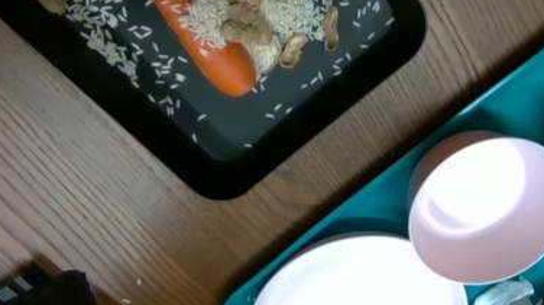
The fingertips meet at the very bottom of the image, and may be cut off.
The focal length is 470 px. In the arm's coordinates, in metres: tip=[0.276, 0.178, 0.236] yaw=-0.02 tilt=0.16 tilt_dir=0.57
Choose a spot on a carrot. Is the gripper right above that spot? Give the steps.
Carrot: at (224, 64)
Going straight down, the gripper lands at: (269, 56)
Error right in the picture ≈ -0.028 m
Error up in the picture ≈ -0.001 m
Picture right, in the arm's axes = (cos(yaw), sin(yaw)) = (cos(-0.02), sin(-0.02)) = (1.000, -0.020)
Picture up, in the arm's axes = (-sin(yaw), cos(yaw)) = (0.020, 1.000)
Move = error right × picture right + error up × picture up = -0.028 × (1.000, -0.020) + (-0.001) × (0.020, 1.000) = (-0.028, 0.000) m
Goal = tip + move = (0.276, 0.178) + (-0.028, 0.000) = (0.248, 0.178) m
Distance to move = √((-0.028)² + 0.000²) = 0.028 m
Lined up (within 0.02 m)? 0.028 ≥ 0.02, so no
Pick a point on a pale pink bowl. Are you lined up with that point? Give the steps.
Pale pink bowl: at (488, 181)
Going straight down, the gripper lands at: (269, 56)
Error right in the picture ≈ 0.165 m
Error up in the picture ≈ -0.099 m
Picture right, in the arm's axes = (cos(yaw), sin(yaw)) = (cos(-0.02), sin(-0.02)) = (1.000, -0.020)
Picture up, in the arm's axes = (-sin(yaw), cos(yaw)) = (0.020, 1.000)
Move = error right × picture right + error up × picture up = 0.165 × (1.000, -0.020) + (-0.099) × (0.020, 1.000) = (0.163, -0.102) m
Goal = tip + move = (0.276, 0.178) + (0.163, -0.102) = (0.439, 0.076) m
Distance to move = √(0.163² + (-0.102)²) = 0.192 m
Lined up (within 0.02 m)? 0.192 ≥ 0.02, so no
